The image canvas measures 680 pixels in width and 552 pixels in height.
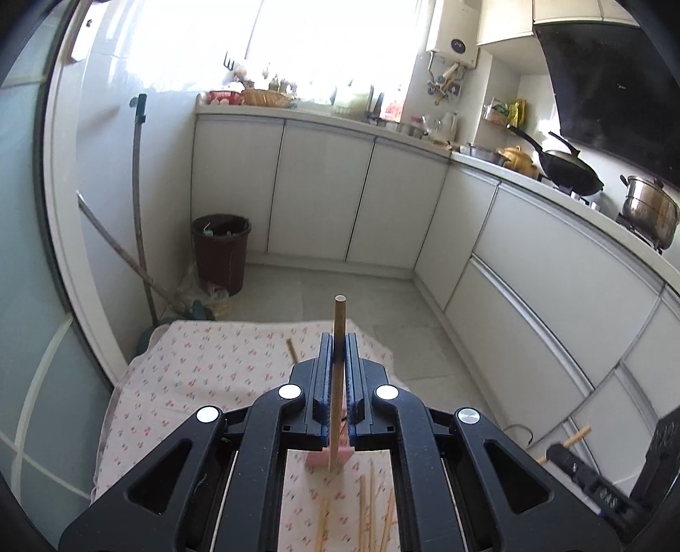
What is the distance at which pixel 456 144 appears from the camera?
1368 millimetres

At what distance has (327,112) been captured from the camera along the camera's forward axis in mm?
1370

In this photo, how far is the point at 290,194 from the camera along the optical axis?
1129 mm

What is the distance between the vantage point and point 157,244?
786 mm

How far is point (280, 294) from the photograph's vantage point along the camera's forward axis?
46.15 inches

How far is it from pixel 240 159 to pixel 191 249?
49.7 cm

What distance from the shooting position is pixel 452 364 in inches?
38.97

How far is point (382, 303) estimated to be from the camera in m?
1.280

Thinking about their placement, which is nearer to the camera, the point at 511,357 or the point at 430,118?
the point at 511,357

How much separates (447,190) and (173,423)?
4.467ft

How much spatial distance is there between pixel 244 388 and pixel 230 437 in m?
0.448

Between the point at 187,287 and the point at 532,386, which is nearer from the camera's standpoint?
the point at 532,386

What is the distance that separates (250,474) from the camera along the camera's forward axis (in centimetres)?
4.6

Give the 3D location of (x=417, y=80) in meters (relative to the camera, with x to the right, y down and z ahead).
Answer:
(0.519, -1.299, 1.317)

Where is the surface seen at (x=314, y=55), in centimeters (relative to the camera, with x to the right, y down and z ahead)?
(-16.1, -142.3, 123.0)

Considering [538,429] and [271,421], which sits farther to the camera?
[538,429]

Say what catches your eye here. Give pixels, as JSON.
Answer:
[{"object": "thin wooden stick", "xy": [338, 339]}]

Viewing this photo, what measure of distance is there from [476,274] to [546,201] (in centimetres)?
42.2
